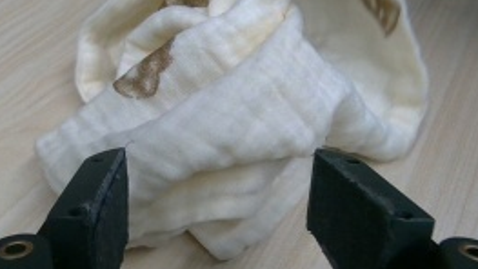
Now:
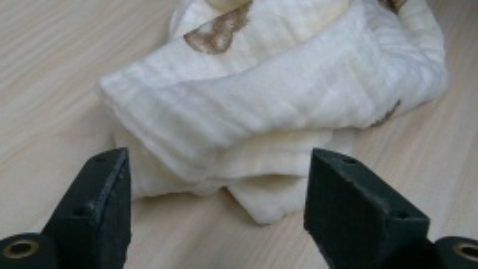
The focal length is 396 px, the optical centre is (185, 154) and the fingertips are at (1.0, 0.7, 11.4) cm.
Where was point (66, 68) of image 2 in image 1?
[33, 64]
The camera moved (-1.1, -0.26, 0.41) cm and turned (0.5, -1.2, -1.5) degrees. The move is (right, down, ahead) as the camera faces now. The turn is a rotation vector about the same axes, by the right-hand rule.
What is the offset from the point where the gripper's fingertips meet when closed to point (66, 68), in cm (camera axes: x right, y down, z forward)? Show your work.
Match in image 1: (33, 64)
Lens distortion: small
Corrected for the turn = (33, 64) rotated by (-0.5, 1.2, 1.5) degrees = (45, 65)
Parallax in x = 45 - 66 = -21 px
Pixels from centre = 45 - 185 = -140 px
Depth = (focal length * move right - pixels from centre * move ahead) / parallax = (396 * (-1.1) - (-140) * 0.41) / (-21) = (-435.6 - (-57.4)) / (-21) = -378.2 / (-21) = 18.0 cm
Right of the camera = (x - centre x) * depth / focal length = (66 - 185) * 18.0 / 396 = -5.4 cm
Down from the camera = (y - centre y) * depth / focal length = (68 - 154) * 18.0 / 396 = -3.9 cm
From the fingertips = (right, down, depth) - fingertips = (-5.4, -3.9, 18.0) - (1.0, 0.7, 11.4) = (-6.4, -4.6, 6.6) cm
Between the fingers? no
